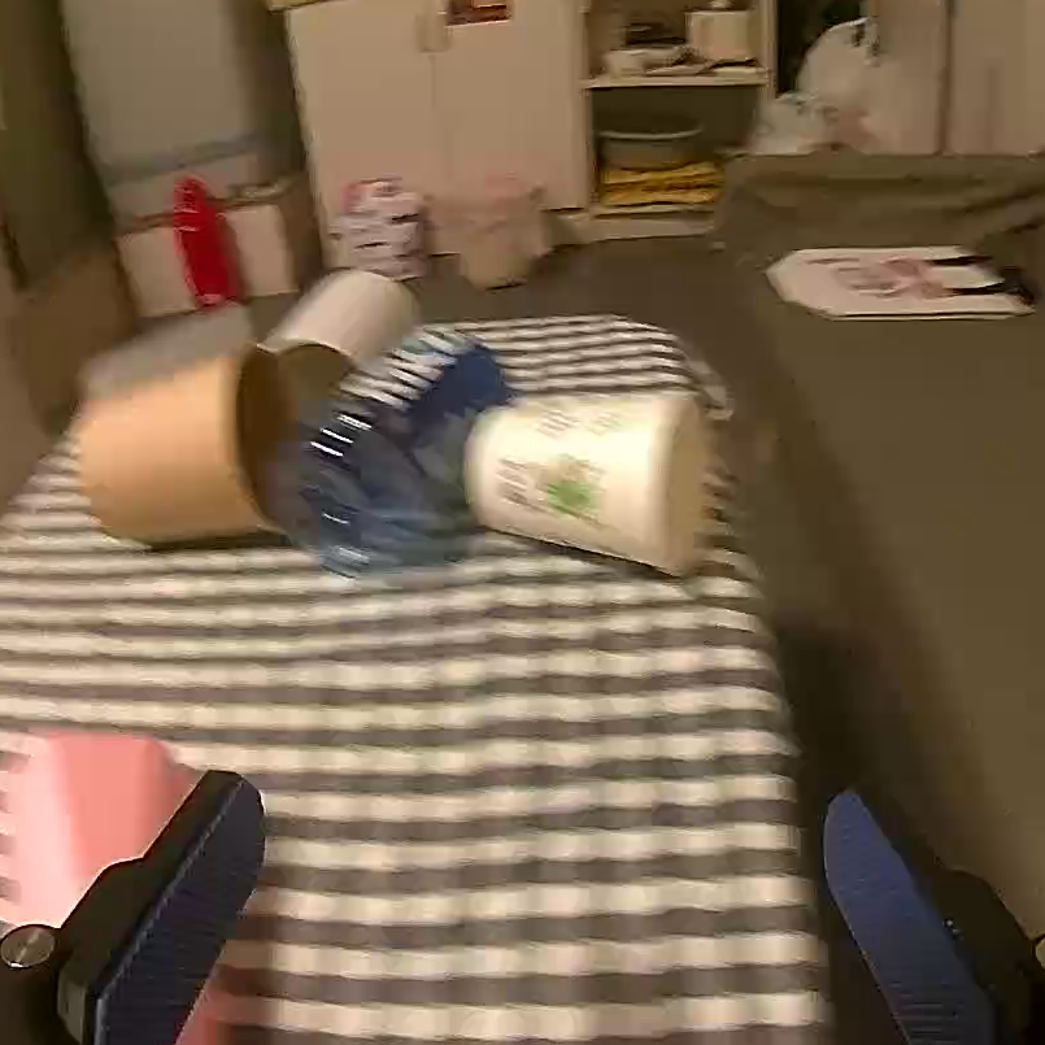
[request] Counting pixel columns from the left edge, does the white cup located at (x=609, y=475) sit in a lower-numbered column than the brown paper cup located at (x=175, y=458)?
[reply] No
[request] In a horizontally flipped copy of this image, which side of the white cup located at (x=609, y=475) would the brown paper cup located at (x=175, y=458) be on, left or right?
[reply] Right
